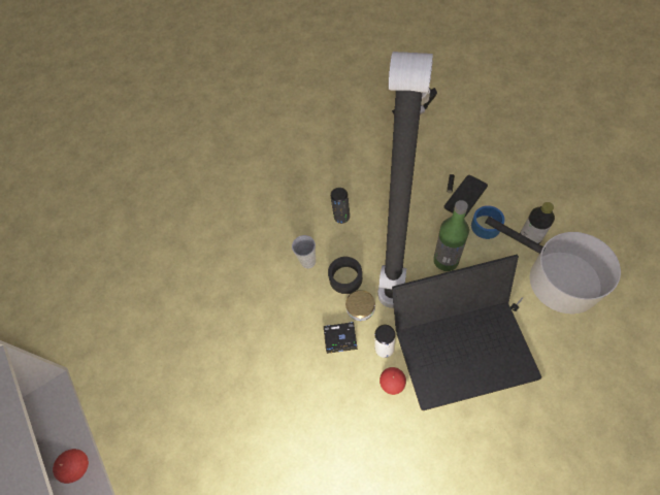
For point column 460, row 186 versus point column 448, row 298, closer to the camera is point column 448, row 298.
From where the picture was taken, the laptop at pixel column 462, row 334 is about 129 cm away.
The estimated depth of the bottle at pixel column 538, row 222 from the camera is 131 cm.
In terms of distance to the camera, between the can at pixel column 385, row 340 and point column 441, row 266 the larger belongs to point column 441, row 266.
